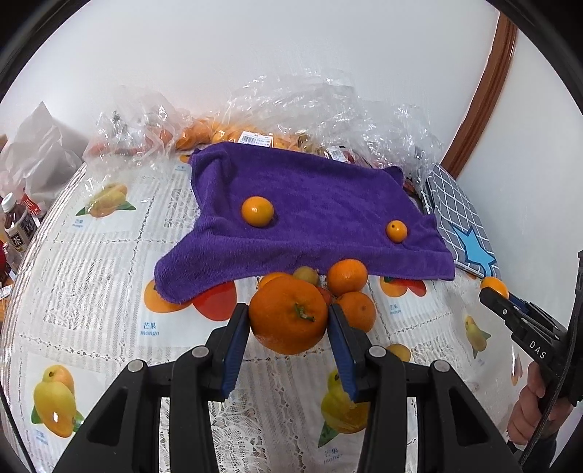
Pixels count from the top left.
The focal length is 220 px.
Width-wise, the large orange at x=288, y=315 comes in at 4.0 centimetres.
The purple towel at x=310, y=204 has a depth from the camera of 30.5 centimetres.
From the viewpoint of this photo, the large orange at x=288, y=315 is 9.9 centimetres away.
